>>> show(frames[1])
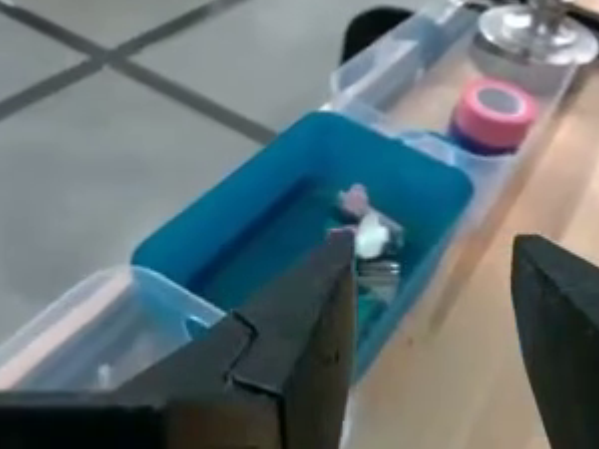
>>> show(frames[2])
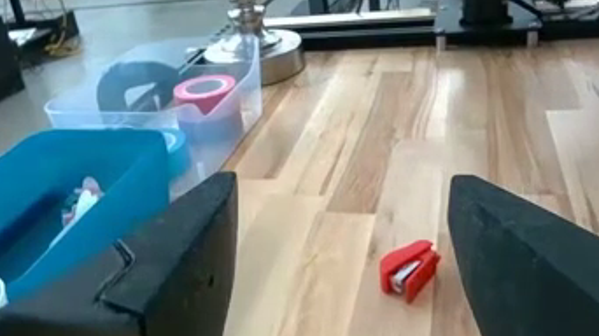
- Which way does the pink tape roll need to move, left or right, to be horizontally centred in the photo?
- Right.
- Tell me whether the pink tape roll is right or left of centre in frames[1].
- Right.
